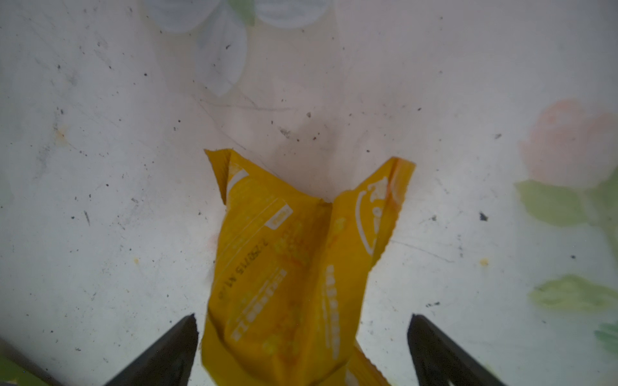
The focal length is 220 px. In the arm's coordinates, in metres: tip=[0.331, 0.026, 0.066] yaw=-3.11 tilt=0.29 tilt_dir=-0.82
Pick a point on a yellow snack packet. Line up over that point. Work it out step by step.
Yellow snack packet: pixel (299, 248)
Where the gripper would land: (316, 262)
Offset right in the image ≈ -0.001 m
Offset up in the image ≈ 0.033 m
Image right, in the arm's axes = (cos(yaw), sin(yaw)) = (cos(-3.11), sin(-3.11)) = (-1.000, -0.032)
Image up, in the arm's axes = (-sin(yaw), cos(yaw)) = (0.032, -1.000)
Move = offset right * image right + offset up * image up = -0.001 * (-1.000, -0.032) + 0.033 * (0.032, -1.000) = (0.002, -0.033) m
Goal = tip + move = (0.331, 0.026) + (0.002, -0.033) = (0.333, -0.007) m
Distance to move = sqrt(0.002^2 + (-0.033)^2) = 0.033 m
Lined up to begin with (within 0.02 m)? 0.033 >= 0.02, so no
